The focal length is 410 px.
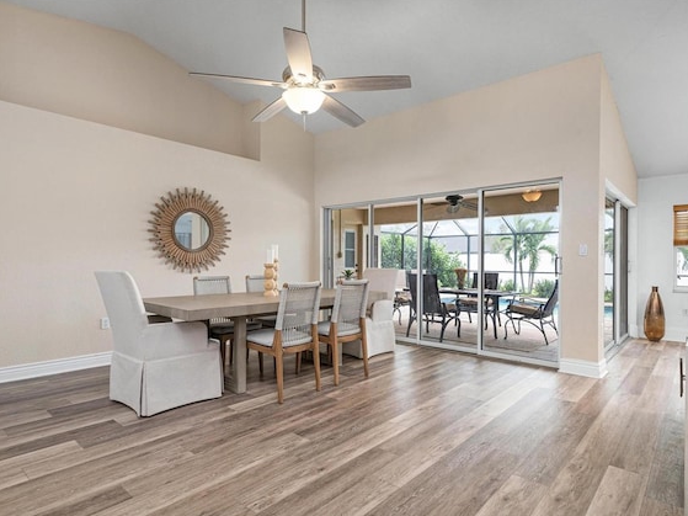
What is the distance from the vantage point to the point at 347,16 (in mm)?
3888

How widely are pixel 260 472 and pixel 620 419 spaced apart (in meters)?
2.46

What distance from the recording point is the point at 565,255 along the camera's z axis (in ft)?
13.4

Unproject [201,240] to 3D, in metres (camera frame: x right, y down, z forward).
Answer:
(-1.78, -0.22, 5.17)

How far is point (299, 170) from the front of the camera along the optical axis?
635cm

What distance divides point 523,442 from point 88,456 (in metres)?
2.50

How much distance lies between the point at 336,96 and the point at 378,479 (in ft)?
14.6

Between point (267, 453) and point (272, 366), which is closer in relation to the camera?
point (267, 453)

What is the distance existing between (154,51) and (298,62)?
325 cm

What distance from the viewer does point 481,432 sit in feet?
8.51

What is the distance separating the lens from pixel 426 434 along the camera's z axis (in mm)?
2579

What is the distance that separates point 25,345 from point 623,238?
7.11 meters

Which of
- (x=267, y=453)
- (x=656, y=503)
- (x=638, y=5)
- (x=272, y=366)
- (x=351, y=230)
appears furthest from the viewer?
(x=351, y=230)

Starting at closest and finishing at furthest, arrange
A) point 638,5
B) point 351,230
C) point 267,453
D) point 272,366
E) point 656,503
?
1. point 656,503
2. point 267,453
3. point 638,5
4. point 272,366
5. point 351,230

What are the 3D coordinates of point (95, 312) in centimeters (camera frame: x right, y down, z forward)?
(-258, 56, 433)

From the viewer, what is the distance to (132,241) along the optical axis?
4586 mm

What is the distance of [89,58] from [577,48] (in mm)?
4971

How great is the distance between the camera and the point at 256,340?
3.37 metres

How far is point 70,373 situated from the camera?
13.2ft

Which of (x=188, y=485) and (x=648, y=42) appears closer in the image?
(x=188, y=485)

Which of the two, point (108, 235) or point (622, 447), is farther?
point (108, 235)

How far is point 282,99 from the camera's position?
3.15m

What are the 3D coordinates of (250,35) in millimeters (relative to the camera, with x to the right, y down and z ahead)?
(-999, -2387, 4420)
